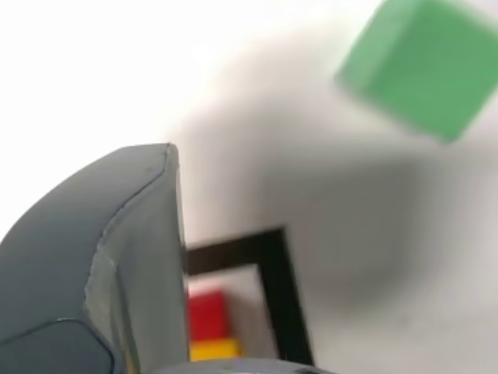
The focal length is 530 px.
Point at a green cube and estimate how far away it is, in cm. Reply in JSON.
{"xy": [431, 63], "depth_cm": 18.0}
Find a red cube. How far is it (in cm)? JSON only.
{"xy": [208, 315], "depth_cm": 24.4}
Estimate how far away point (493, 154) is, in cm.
23.0
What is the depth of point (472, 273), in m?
0.252
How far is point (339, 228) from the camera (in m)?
0.248
